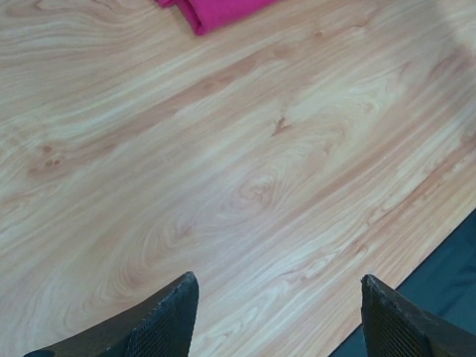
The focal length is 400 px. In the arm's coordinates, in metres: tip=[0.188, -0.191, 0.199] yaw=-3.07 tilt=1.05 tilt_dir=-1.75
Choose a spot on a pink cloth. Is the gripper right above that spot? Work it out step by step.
Pink cloth: pixel (210, 7)
Going straight down, the gripper lands at: (187, 284)
Gap right in the image ≈ 0.002 m
Gap up in the image ≈ 0.225 m
Image right, in the arm's axes = (cos(yaw), sin(yaw)) = (cos(-3.07), sin(-3.07)) = (-0.997, -0.072)
Image up, in the arm's axes = (-sin(yaw), cos(yaw)) = (0.072, -0.997)
Move = gap right × image right + gap up × image up = 0.002 × (-0.997, -0.072) + 0.225 × (0.072, -0.997) = (0.014, -0.224) m
Goal = tip + move = (0.188, -0.191) + (0.014, -0.224) = (0.202, -0.415) m
Distance to move = √(0.014² + (-0.224)²) = 0.224 m
Lined up (within 0.02 m)? 0.224 ≥ 0.02, so no
